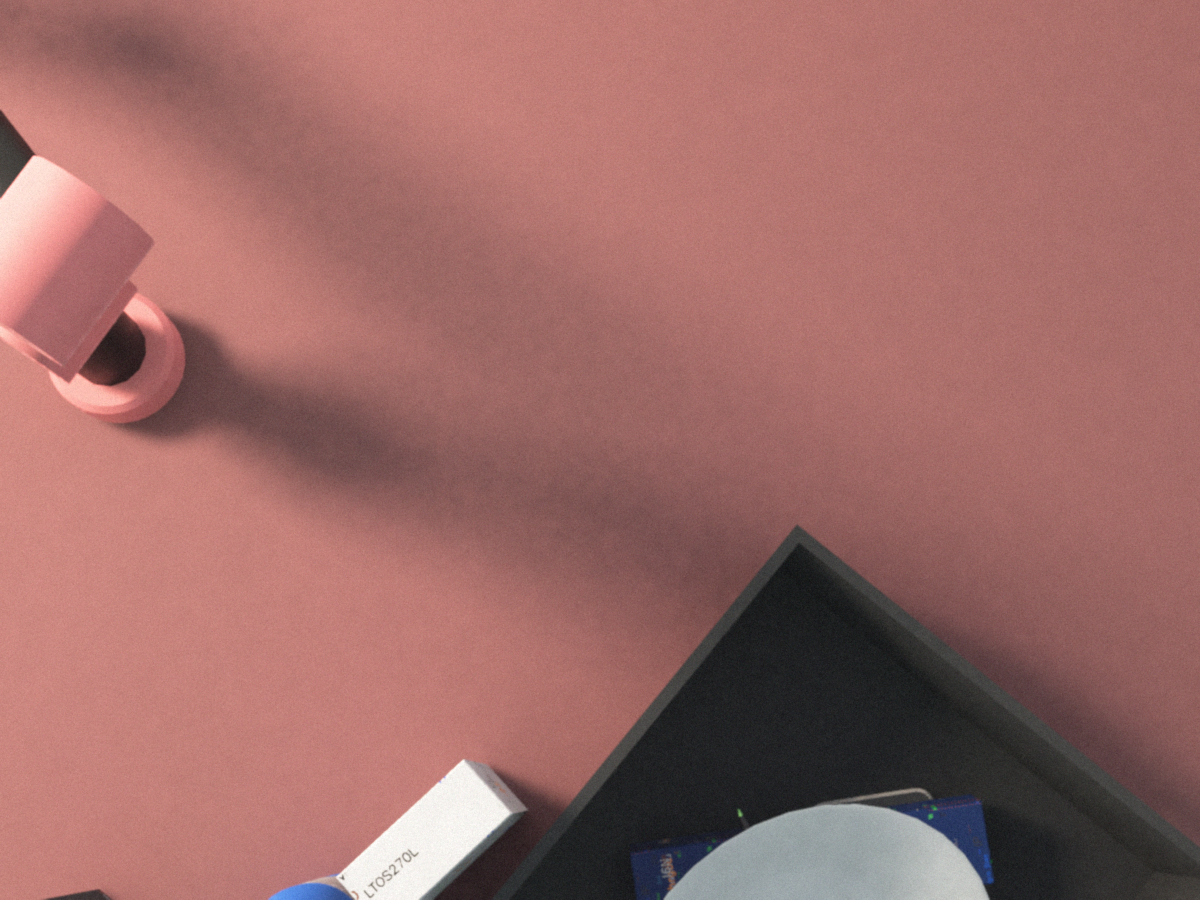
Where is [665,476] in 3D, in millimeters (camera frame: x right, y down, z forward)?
(41, 17, 1104)

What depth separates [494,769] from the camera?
42.13 inches

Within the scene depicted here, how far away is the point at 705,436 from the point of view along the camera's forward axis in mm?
1108

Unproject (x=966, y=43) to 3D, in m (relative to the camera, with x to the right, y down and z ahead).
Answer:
(0.240, -0.266, 1.157)

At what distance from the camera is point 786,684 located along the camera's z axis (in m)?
1.075

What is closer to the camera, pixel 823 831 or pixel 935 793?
pixel 823 831

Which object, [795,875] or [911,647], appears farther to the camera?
[911,647]

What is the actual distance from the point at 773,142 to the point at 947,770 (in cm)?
41.2

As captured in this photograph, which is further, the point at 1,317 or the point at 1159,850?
the point at 1159,850

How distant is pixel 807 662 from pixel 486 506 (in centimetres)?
22.0

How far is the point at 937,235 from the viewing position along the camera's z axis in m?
1.132

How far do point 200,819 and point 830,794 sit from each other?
0.380m

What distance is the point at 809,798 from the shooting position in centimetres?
106.2

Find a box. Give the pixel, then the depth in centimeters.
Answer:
[436,837], 89.5 centimeters

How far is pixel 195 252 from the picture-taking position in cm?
113.4

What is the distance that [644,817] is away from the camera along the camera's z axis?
106.1 centimetres

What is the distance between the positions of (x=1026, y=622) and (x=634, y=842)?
27.5 cm

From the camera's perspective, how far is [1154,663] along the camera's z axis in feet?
3.541
